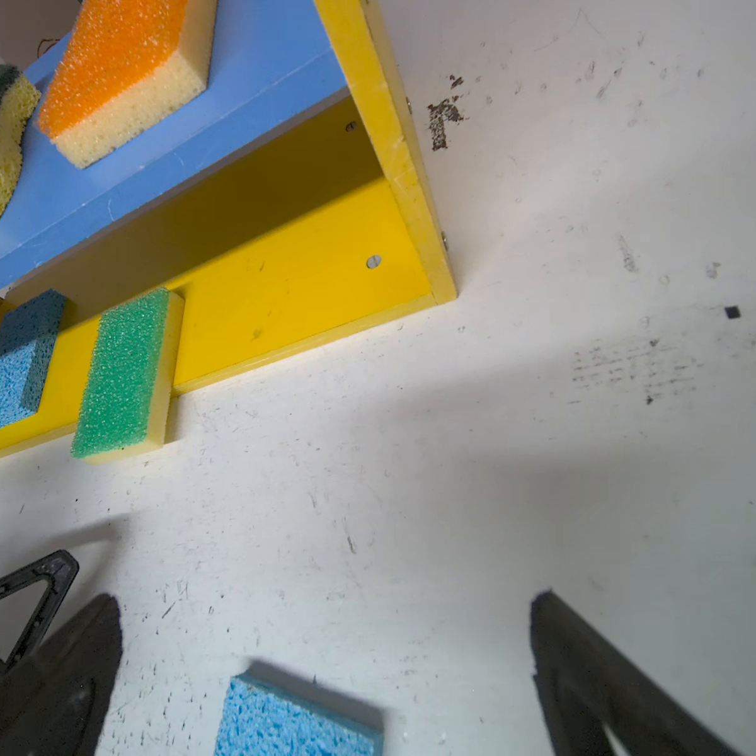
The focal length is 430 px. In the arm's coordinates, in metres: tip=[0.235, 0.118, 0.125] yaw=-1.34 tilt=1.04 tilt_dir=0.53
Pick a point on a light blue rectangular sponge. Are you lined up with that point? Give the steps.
Light blue rectangular sponge: at (292, 719)
Going straight down, the gripper lands at: (442, 613)
Offset right in the image ≈ -0.067 m
Offset up in the image ≈ -0.038 m
Image right, in the arm's axes = (cos(yaw), sin(yaw)) = (cos(-1.34), sin(-1.34)) = (0.229, -0.973)
Image up, in the arm's axes = (-sin(yaw), cos(yaw)) = (0.973, 0.229)
Move = offset right × image right + offset up × image up = -0.067 × (0.229, -0.973) + (-0.038) × (0.973, 0.229) = (-0.052, 0.056) m
Goal = tip + move = (0.235, 0.118) + (-0.052, 0.056) = (0.183, 0.174) m
Length of the move = √((-0.052)² + 0.056²) = 0.076 m
Lined up (within 0.02 m)? 0.076 ≥ 0.02, so no
